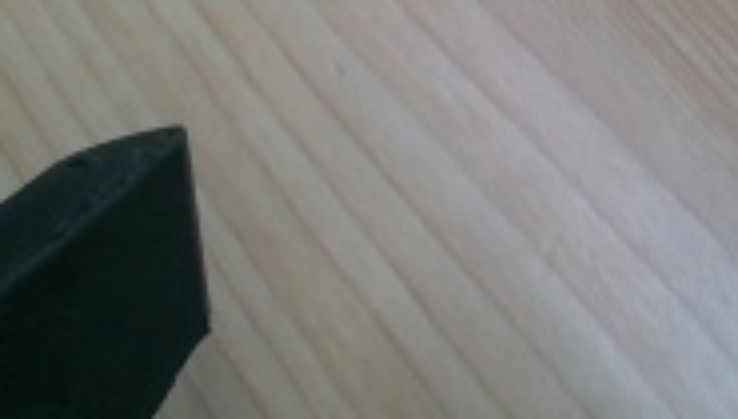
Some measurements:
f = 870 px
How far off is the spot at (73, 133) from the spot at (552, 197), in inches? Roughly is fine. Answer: Around 3 inches
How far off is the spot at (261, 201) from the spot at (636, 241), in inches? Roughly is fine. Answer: Around 2 inches
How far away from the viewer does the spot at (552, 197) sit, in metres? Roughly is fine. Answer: Around 0.13 metres
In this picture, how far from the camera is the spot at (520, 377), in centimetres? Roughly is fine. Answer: Around 12 centimetres
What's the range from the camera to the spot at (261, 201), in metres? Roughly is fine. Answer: Around 0.14 metres
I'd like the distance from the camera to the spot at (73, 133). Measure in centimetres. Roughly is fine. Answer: Around 14 centimetres
